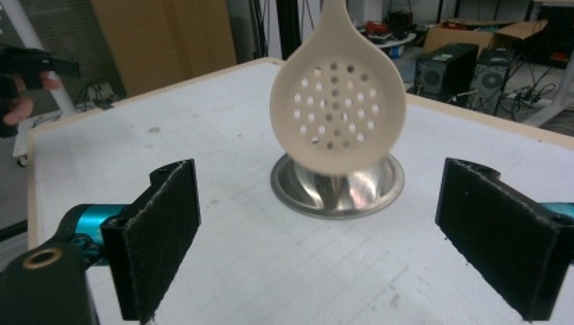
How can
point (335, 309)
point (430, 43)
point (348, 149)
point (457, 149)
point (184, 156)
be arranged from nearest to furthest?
point (335, 309) → point (348, 149) → point (457, 149) → point (184, 156) → point (430, 43)

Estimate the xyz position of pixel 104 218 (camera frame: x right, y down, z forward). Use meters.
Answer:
(-0.044, 0.014, 0.073)

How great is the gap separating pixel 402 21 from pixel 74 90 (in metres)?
2.933

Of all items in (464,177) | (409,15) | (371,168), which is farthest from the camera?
(409,15)

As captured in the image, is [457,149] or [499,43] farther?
[499,43]

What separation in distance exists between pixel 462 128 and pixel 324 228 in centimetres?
25.3

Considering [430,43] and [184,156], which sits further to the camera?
[430,43]

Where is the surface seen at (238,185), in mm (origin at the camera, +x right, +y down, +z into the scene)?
(-55, 26, 346)

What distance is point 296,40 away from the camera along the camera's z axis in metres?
1.523

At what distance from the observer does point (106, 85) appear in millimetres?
2294

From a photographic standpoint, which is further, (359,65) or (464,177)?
(359,65)

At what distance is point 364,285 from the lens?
8.86 inches

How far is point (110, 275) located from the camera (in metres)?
0.258

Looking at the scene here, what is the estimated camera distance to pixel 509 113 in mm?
1681

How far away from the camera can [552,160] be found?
32.1 cm

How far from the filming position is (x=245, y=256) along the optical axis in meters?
0.260

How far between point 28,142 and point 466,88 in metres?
1.912

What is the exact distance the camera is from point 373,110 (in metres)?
0.258

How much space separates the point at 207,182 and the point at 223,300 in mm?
159

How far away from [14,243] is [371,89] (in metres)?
1.582

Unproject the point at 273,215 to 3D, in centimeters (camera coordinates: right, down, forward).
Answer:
(-1.4, 5.3, 29.8)

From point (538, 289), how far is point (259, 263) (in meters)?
0.211

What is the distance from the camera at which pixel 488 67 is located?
4.772 ft
